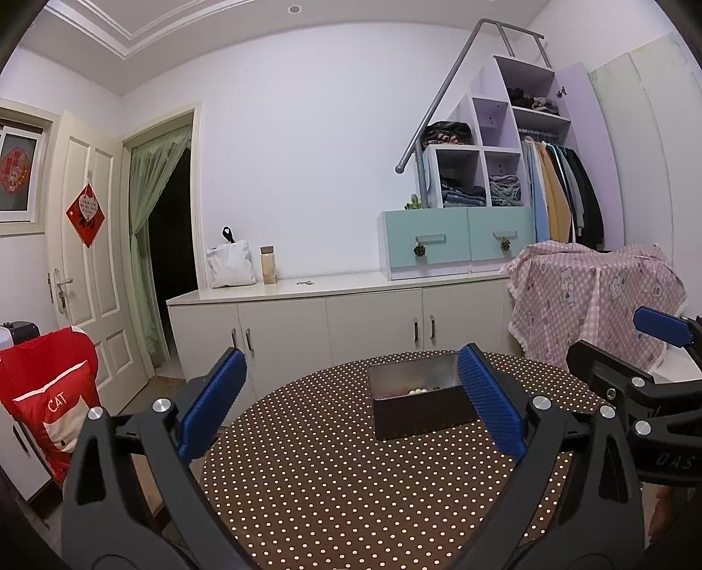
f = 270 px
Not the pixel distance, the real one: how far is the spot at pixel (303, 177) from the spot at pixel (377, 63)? 0.89 meters
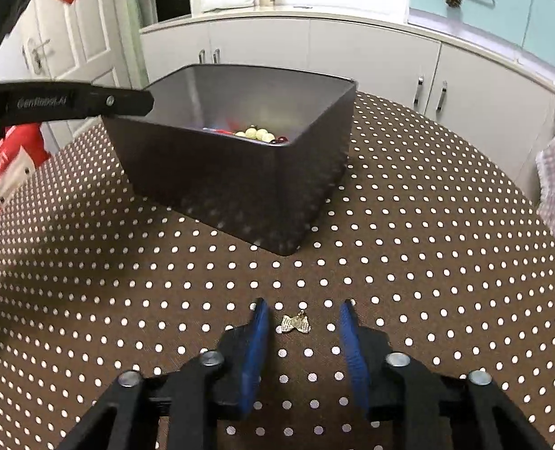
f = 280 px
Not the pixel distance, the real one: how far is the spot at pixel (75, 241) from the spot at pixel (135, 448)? 0.17 meters
